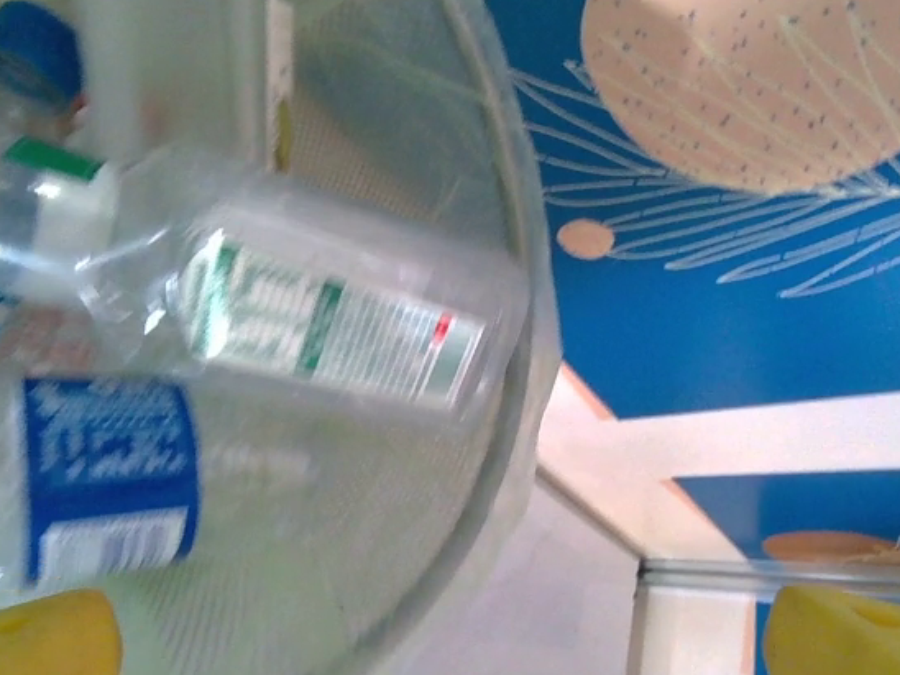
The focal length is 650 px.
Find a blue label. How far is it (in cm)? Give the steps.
Location: (112, 447)
Edges: (107, 379), (115, 571)
Size in the image = √((115 − 107)² + (571 − 379)²) = 192 px
True size ≈ 5.1 cm
Distance = focal length × true size / size in the image = 650 × 5.1 / 192 = 17.3 cm
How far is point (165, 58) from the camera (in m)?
0.20
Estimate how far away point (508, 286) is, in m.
0.17
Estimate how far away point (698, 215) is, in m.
0.37
